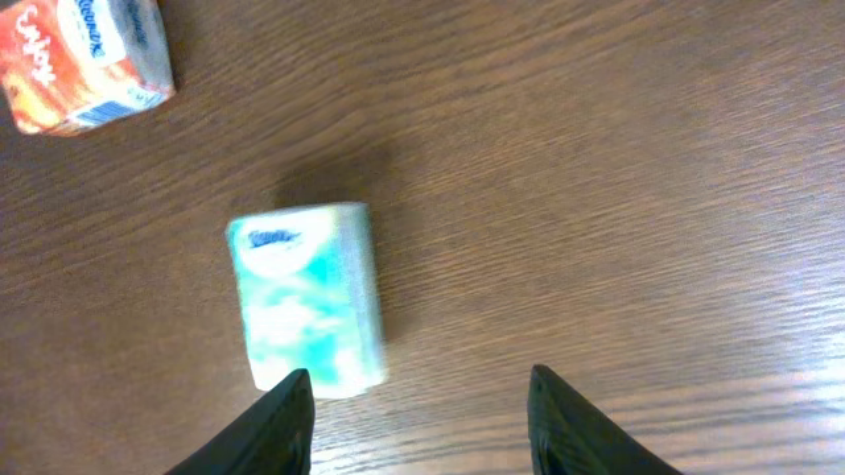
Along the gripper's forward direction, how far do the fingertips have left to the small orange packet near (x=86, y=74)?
The fingertips would draw level with the small orange packet near (x=86, y=74) after a forward move of 0.124 m.
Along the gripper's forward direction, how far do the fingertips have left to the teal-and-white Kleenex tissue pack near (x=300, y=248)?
The fingertips would draw level with the teal-and-white Kleenex tissue pack near (x=300, y=248) after a forward move of 0.067 m.
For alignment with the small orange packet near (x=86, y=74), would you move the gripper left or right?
To reach the small orange packet near (x=86, y=74), the hand has to go left.
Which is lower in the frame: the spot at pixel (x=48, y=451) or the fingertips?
The spot at pixel (x=48, y=451) is lower in the frame.
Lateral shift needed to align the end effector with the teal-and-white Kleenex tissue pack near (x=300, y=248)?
I need to move sideways to line up with the teal-and-white Kleenex tissue pack near (x=300, y=248), and the move is 0.044 m left.
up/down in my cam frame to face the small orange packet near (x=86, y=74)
To be aimed dead at the small orange packet near (x=86, y=74), I should move in my camera view up.
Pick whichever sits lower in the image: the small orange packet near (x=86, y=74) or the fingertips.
In the image, the fingertips appear lower than the small orange packet near (x=86, y=74).
